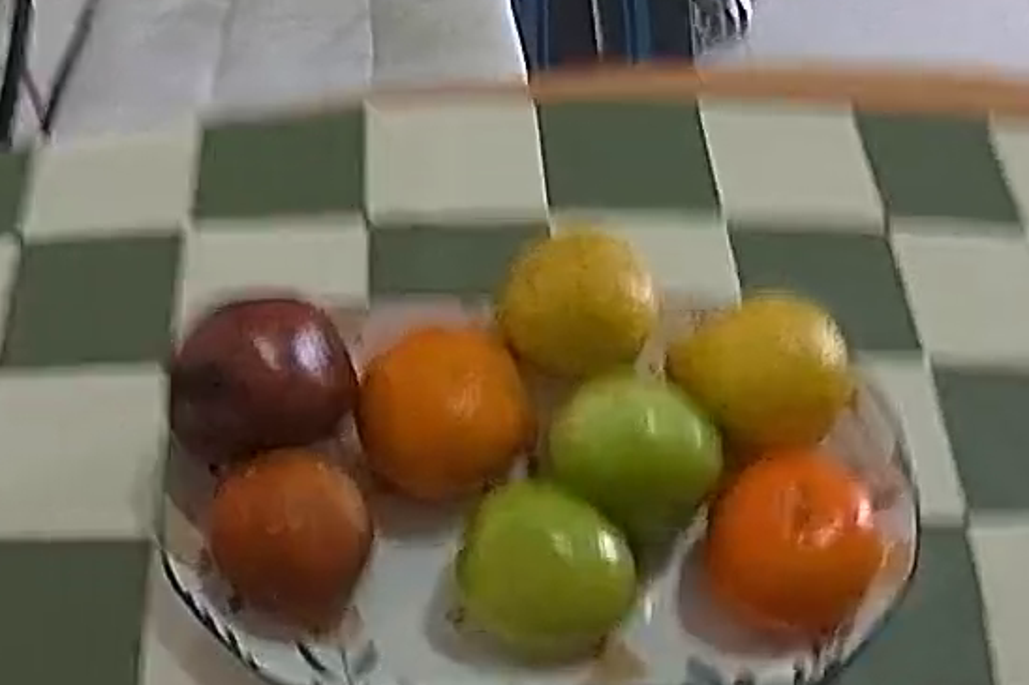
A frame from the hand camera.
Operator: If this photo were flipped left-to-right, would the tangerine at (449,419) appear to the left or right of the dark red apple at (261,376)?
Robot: left
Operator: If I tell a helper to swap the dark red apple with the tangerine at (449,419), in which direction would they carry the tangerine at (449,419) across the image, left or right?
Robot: left
